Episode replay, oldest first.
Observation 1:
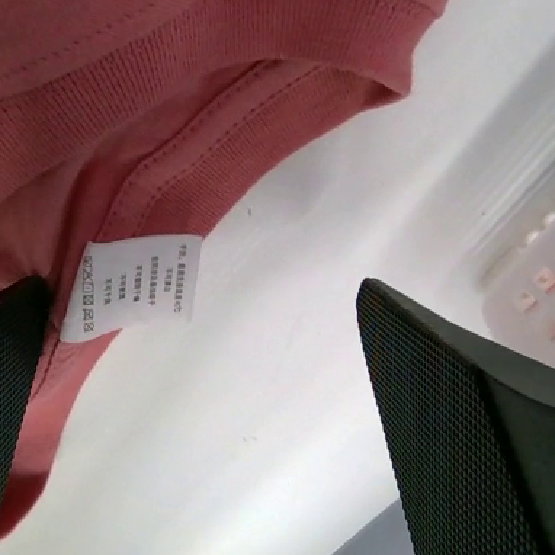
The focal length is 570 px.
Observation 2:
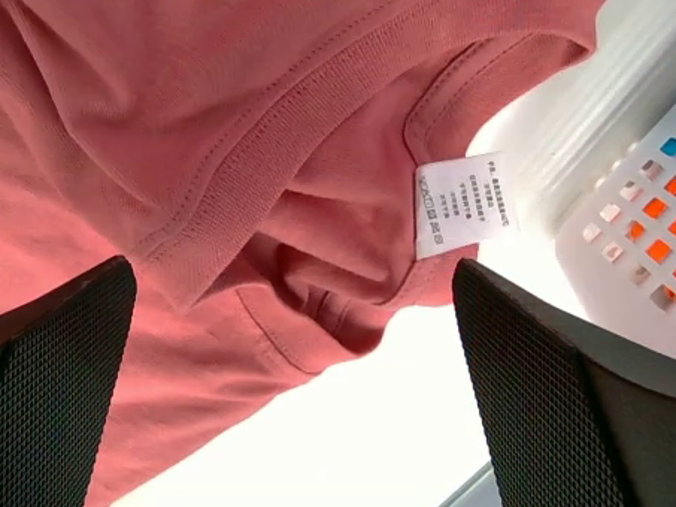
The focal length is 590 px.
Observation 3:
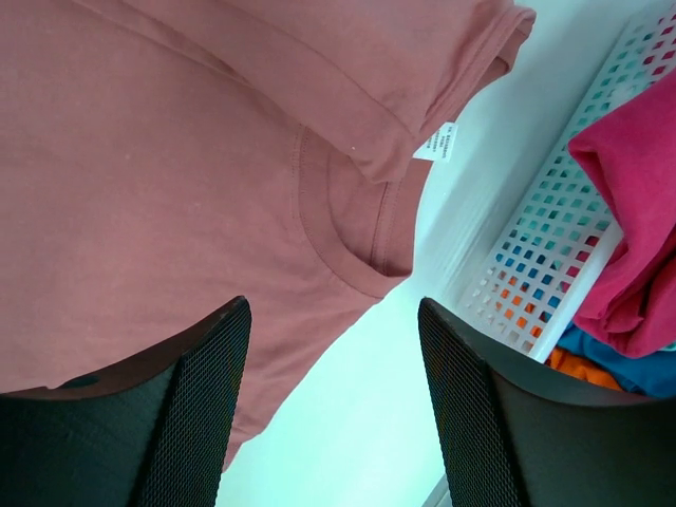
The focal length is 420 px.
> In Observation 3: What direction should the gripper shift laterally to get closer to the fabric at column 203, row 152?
Left
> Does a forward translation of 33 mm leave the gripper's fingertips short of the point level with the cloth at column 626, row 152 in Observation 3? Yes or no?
Yes
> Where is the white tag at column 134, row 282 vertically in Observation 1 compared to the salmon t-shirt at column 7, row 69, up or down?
Down
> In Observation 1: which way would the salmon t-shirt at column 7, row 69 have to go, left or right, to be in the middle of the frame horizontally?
Right
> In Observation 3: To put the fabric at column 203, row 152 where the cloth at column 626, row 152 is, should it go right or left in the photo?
Right
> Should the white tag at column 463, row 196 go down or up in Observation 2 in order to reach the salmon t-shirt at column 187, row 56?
Up
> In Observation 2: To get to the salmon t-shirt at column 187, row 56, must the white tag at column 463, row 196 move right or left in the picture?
Left
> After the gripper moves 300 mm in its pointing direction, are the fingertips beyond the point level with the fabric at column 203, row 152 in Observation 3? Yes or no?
Yes
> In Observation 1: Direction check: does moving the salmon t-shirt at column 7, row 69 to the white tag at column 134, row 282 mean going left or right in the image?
Right
